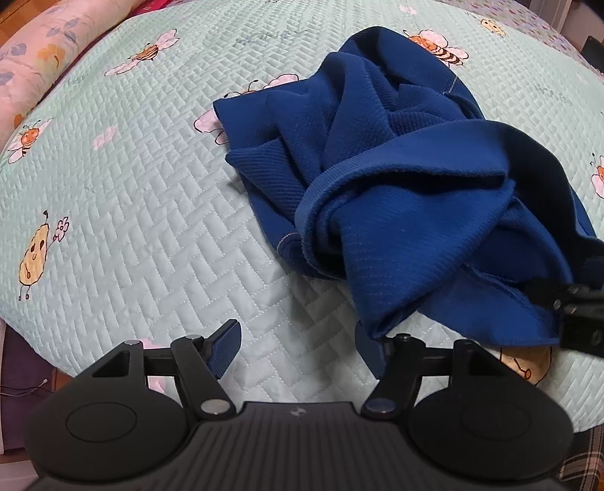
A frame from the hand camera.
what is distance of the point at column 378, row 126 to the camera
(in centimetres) Somewhere near 18cm.
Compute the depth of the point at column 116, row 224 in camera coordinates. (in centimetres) About 26cm.
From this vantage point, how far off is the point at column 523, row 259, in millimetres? That's 174mm.
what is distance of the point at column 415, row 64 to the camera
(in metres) About 0.25m from the camera.
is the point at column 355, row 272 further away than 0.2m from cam No
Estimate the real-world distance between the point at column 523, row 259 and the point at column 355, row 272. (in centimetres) Roughly 18cm in a straight line.
